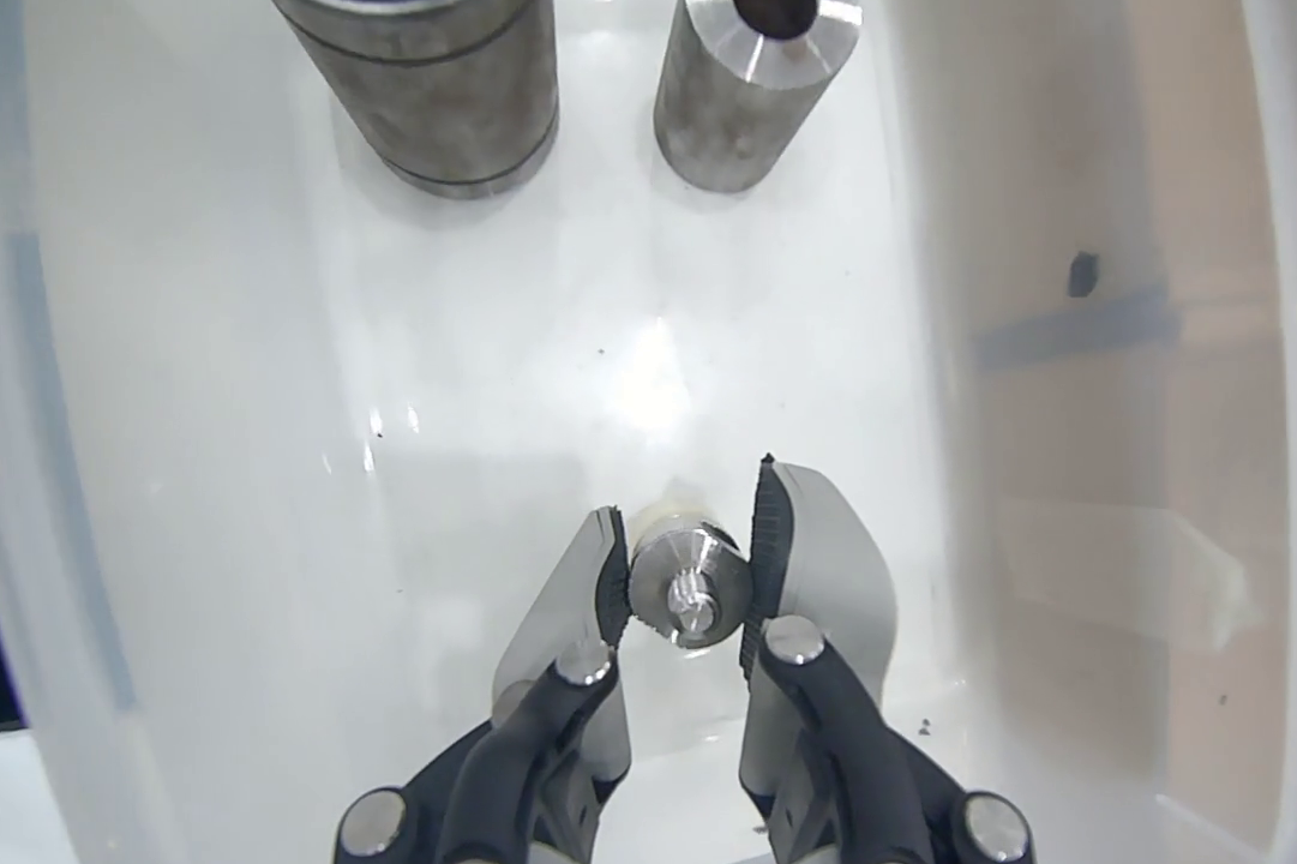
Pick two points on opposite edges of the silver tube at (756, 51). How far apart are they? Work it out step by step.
Physical size ≈ 3.6 cm
Endpoints: (670, 33), (839, 70)
Apparent size = √((839 − 670)² + (70 − 33)²) = 173 px
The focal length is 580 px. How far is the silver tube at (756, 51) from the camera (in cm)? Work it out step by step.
Depth = focal length × physical size / apparent size = 580 × 3.6 / 173 = 12.1 cm
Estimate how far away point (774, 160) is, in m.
0.154
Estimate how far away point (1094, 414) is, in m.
0.131
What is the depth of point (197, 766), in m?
0.148
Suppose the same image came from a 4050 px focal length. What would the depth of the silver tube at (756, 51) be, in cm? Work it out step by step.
Depth = focal length × physical size / apparent size = 4050 × 3.6 / 173 = 84.3 cm
